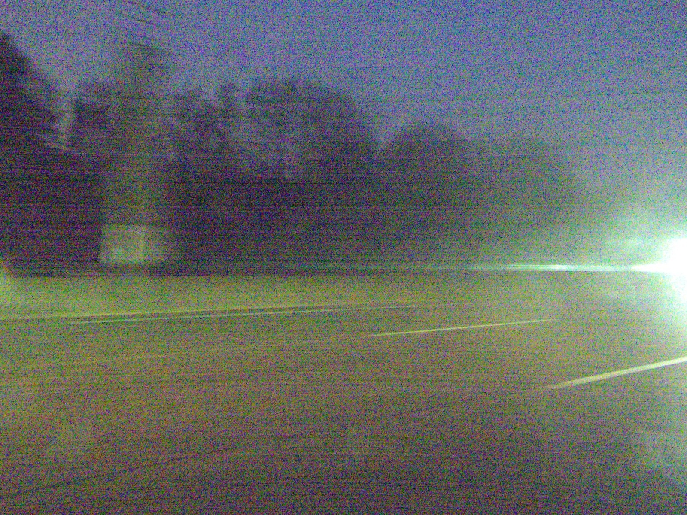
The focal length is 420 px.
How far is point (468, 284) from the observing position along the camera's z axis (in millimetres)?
17466

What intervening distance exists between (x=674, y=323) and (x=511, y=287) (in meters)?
8.07

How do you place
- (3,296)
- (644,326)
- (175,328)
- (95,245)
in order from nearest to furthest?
(175,328), (3,296), (644,326), (95,245)

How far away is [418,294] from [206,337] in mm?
9809

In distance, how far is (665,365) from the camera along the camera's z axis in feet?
21.3

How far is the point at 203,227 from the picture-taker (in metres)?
42.3

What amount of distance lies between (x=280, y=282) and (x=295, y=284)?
0.51 m

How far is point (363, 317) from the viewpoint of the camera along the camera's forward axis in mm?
10398

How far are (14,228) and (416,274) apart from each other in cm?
3299

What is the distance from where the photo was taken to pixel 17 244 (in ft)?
101

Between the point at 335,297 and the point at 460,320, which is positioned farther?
the point at 335,297

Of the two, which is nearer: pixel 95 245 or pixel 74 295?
pixel 74 295

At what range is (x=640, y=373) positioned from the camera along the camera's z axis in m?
5.98

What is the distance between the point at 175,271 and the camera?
1172 cm

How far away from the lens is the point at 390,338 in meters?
8.10

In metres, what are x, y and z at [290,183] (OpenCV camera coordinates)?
(-7.78, -10.39, 61.53)

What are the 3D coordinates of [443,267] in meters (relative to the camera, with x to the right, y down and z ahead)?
(4.49, 0.44, 19.33)

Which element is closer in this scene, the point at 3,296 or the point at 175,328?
the point at 175,328

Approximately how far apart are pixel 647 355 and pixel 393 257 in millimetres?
42339

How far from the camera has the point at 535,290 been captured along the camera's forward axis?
64.1 feet

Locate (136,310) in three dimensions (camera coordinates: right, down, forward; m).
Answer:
(-5.32, 1.32, 10.66)

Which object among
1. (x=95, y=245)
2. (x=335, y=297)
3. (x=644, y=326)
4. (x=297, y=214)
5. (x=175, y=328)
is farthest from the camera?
(x=297, y=214)

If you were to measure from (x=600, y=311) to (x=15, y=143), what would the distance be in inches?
2159
